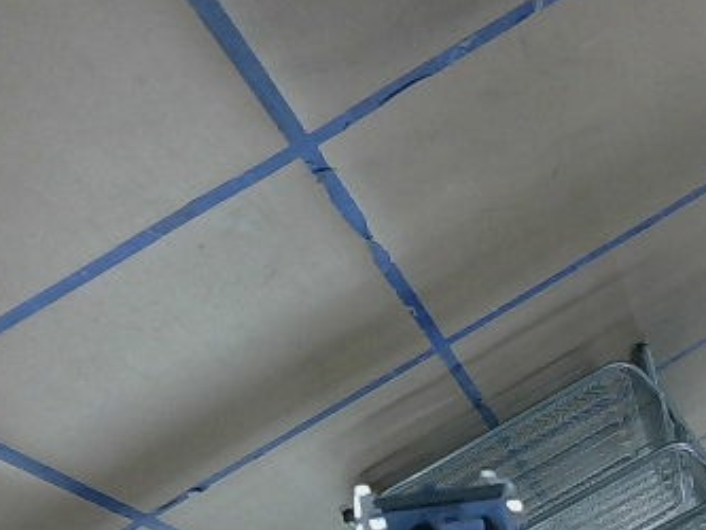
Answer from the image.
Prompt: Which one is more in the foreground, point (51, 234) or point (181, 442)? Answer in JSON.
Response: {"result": "point (51, 234)"}

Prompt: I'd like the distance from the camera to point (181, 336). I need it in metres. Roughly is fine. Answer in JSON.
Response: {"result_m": 0.56}

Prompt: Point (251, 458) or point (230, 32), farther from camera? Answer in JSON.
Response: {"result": "point (251, 458)"}

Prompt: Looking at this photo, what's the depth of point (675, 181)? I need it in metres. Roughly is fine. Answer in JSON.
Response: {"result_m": 0.64}

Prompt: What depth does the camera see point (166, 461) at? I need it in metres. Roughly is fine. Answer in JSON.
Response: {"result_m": 0.65}

